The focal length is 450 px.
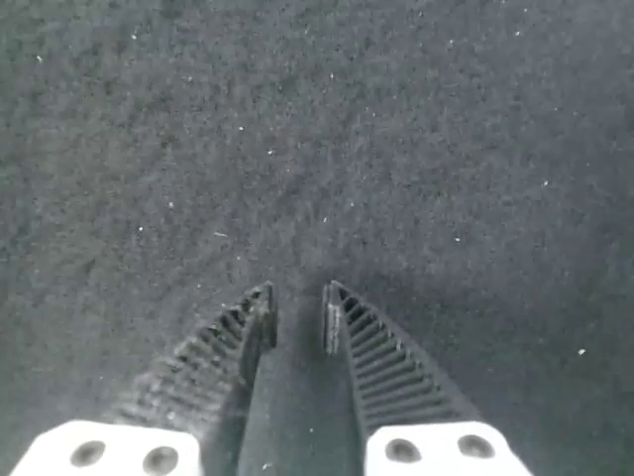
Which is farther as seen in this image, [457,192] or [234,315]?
[457,192]

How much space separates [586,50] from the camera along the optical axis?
13.3 centimetres

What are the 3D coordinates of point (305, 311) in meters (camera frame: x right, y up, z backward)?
(-0.002, -0.024, -0.134)

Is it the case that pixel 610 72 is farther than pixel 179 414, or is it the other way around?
pixel 610 72

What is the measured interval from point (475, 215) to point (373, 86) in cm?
4.9

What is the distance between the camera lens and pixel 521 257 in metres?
0.13

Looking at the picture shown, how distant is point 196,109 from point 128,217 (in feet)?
0.13

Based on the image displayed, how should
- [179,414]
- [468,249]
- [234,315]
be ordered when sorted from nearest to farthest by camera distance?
[179,414]
[234,315]
[468,249]

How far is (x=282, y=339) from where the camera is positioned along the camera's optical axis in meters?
0.13

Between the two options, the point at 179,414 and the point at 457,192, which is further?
the point at 457,192

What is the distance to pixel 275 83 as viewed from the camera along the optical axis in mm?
141

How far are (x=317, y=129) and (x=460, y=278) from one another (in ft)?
0.20

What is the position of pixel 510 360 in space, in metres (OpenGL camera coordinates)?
(0.056, -0.036, -0.127)

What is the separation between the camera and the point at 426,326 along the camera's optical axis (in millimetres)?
130

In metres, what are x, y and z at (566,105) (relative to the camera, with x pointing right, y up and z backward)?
(0.074, 0.037, -0.132)

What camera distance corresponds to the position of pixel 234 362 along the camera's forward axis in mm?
93

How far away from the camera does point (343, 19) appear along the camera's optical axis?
0.461ft

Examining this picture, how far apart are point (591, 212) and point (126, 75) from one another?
0.484 ft

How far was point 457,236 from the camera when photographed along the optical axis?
13.2cm

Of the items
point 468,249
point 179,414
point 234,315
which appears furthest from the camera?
point 468,249

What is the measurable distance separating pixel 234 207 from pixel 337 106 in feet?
0.15

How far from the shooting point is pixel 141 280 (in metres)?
0.14

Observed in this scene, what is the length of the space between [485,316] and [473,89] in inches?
2.63
